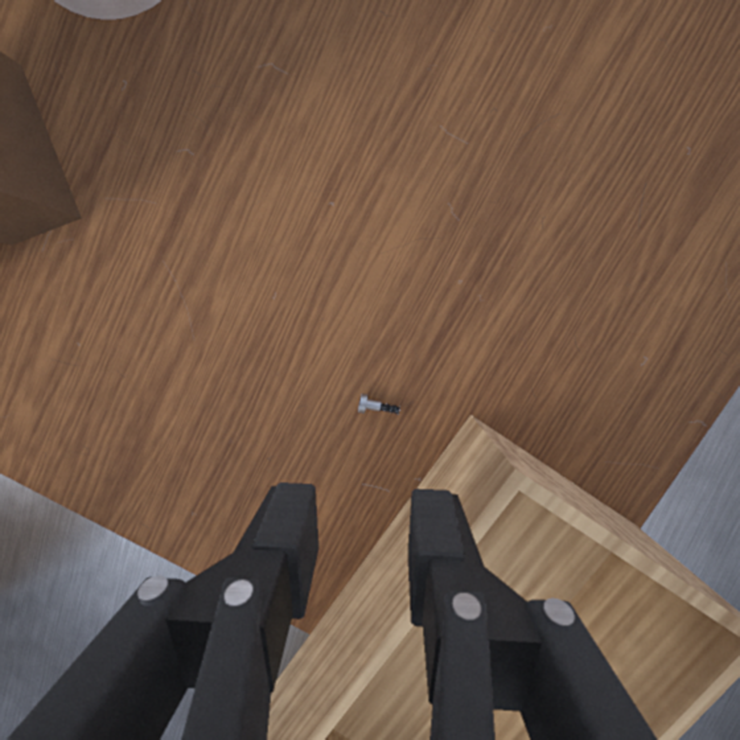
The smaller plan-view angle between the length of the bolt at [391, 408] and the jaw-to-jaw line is 8 deg.
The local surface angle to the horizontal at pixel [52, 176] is 90 deg.
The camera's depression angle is 82 deg.
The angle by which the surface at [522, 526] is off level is 0 deg.
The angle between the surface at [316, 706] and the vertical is 0 deg.
